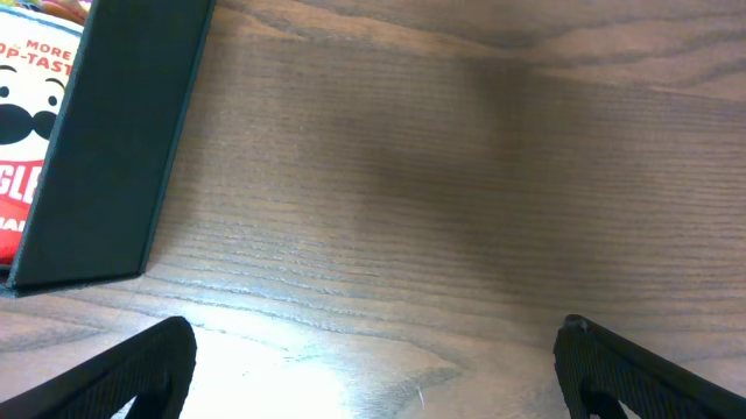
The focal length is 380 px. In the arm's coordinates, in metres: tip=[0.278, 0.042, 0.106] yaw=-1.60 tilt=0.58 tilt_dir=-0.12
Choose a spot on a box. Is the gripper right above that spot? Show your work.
Box: at (91, 220)
Spot straight below the gripper: (357, 301)
Offset right in the picture ≈ -0.111 m
Offset up in the picture ≈ 0.038 m
Picture right, in the arm's axes = (cos(yaw), sin(yaw)) = (cos(-1.60), sin(-1.60)) = (-0.029, -1.000)
Picture up, in the arm's axes = (-sin(yaw), cos(yaw)) = (1.000, -0.029)
Move = offset right * picture right + offset up * picture up = -0.111 * (-0.029, -1.000) + 0.038 * (1.000, -0.029) = (0.041, 0.110) m
Target = tip + move = (0.278, 0.042) + (0.041, 0.110) = (0.319, 0.152) m
Length of the move = sqrt(0.041^2 + 0.110^2) = 0.117 m
Lined up (within 0.02 m)? 0.117 >= 0.02, so no
